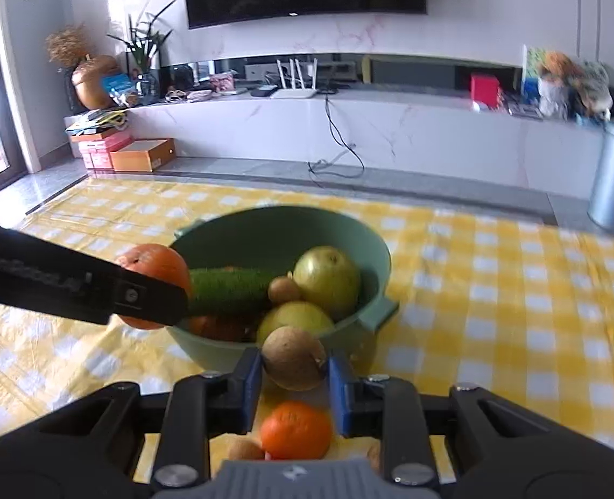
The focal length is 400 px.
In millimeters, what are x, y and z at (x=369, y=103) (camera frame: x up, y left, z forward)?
(604, -259, 1578)

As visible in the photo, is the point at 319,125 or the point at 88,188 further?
the point at 319,125

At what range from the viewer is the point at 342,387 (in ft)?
0.345

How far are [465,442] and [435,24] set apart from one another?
6.011 ft

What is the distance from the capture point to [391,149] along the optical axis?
1642 millimetres

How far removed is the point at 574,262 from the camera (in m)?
0.412

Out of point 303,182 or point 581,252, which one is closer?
point 581,252

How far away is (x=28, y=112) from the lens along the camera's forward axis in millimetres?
2112

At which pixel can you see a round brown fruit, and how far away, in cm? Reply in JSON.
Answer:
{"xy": [293, 357], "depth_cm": 13.9}

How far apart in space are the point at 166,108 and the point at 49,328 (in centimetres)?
182.8

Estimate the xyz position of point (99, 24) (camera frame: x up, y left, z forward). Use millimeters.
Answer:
(1452, 1308, 2033)

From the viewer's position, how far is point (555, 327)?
329 mm

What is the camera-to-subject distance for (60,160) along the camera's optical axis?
2.429 m

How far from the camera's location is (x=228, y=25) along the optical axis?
1822mm

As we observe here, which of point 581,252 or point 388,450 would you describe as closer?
point 388,450

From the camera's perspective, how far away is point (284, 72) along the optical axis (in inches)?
72.81

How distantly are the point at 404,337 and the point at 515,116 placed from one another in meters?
1.417

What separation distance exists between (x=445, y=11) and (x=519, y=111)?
532mm

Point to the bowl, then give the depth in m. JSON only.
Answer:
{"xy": [356, 229], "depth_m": 0.359}
